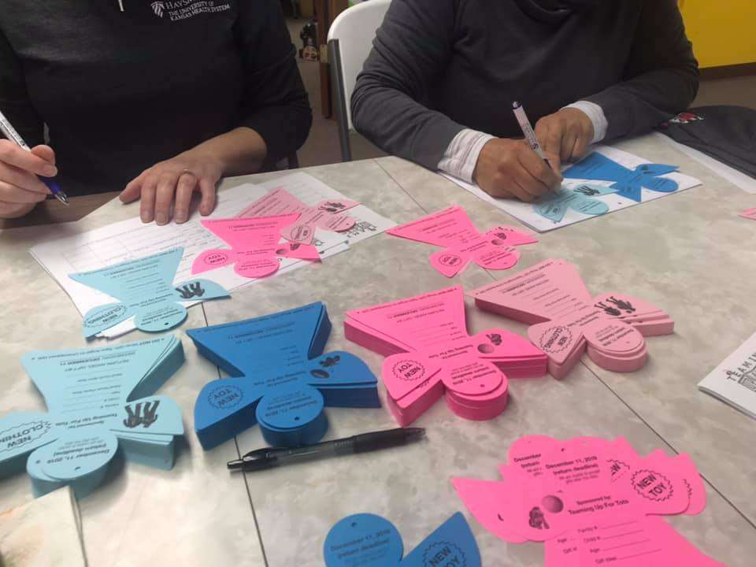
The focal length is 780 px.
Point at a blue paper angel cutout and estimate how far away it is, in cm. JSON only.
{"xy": [277, 379], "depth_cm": 59.7}
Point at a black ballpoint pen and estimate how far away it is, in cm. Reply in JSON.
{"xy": [327, 448], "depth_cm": 55.9}
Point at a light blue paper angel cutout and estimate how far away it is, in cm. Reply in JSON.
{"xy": [144, 294], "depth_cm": 70.9}
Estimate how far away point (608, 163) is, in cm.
95.3
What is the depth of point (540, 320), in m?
0.67
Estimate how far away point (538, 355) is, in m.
0.61
